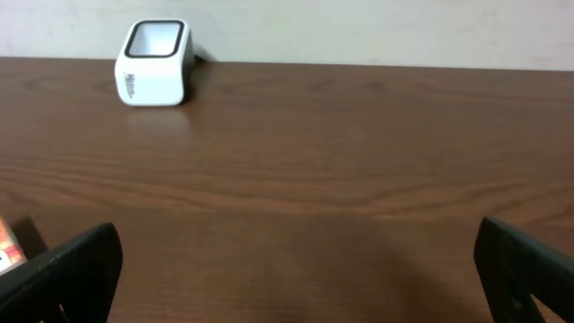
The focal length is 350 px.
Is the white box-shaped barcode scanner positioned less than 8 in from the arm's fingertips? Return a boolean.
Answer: False
